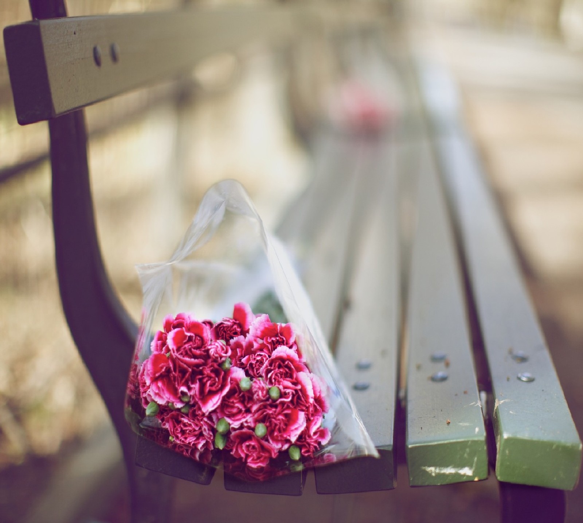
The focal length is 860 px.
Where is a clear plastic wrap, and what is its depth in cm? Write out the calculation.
Pixel: (238, 353)
Edge pixels: (200, 204), (280, 474)
Size in the image = √((280 - 200)² + (474 - 204)²) = 282 px
True size ≈ 32.0 cm
Distance = focal length · true size / size in the image = 860 · 32.0 / 282 = 97.6 cm
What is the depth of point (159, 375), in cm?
95.8
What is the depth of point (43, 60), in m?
0.951
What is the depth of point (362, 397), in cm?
107.4
